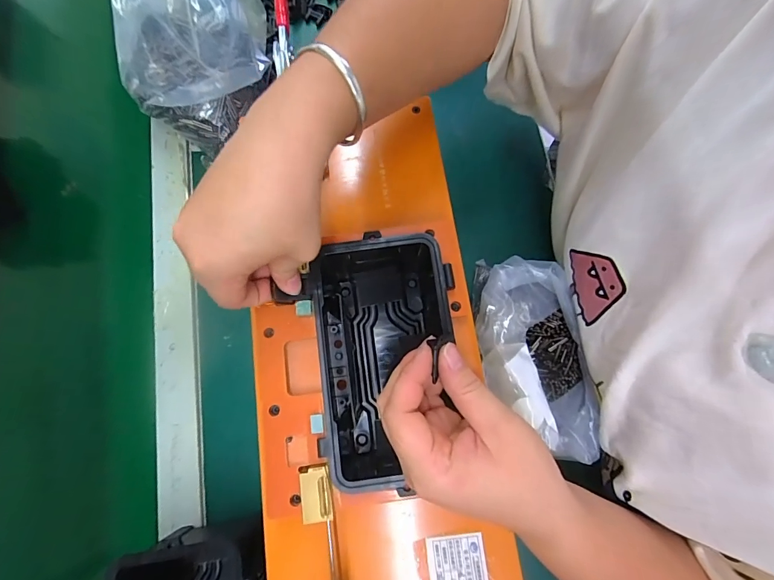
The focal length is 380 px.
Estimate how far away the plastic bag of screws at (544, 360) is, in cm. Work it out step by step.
Opposite edges: (514, 256), (568, 461)
Actual size ≈ 17.5 cm
Size in pixels = sqrt((568 - 514)^2 + (461 - 256)^2) = 212 px
Distance = focal length * actual size / size in pixels = 380 * 17.5 / 212 = 31.4 cm
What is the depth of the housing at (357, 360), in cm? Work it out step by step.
Opposite edges: (370, 237), (397, 487)
Actual size ≈ 20.4 cm
Size in pixels = sqrt((397 - 370)^2 + (487 - 237)^2) = 251 px
Distance = focal length * actual size / size in pixels = 380 * 20.4 / 251 = 30.9 cm
